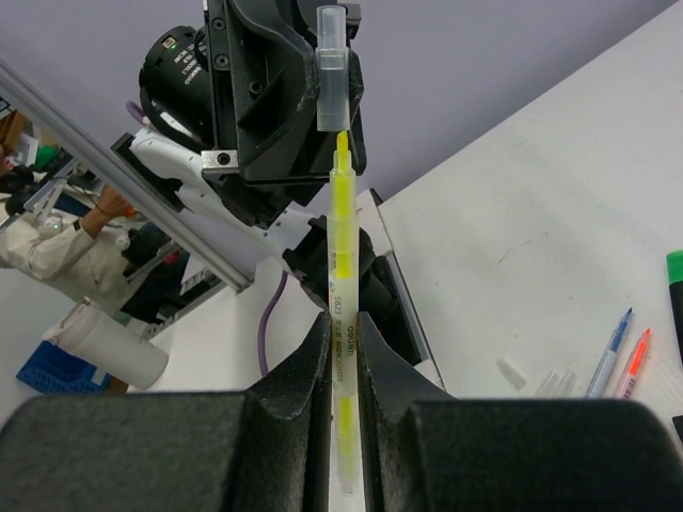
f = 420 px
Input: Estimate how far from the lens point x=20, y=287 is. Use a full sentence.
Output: The estimated depth of point x=20, y=287 from the camera is 90.7 inches.
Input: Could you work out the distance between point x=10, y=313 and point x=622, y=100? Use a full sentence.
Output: As the crow flies, point x=10, y=313 to point x=622, y=100 is 109.2 inches.
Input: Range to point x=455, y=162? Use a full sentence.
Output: In this image, the depth of point x=455, y=162 is roughly 26.1 inches.
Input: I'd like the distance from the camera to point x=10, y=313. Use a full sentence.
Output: The range from the camera to point x=10, y=313 is 86.9 inches.
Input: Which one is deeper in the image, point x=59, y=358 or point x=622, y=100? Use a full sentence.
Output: Comparing how far point x=622, y=100 and point x=59, y=358 are from the camera, the farther is point x=59, y=358.
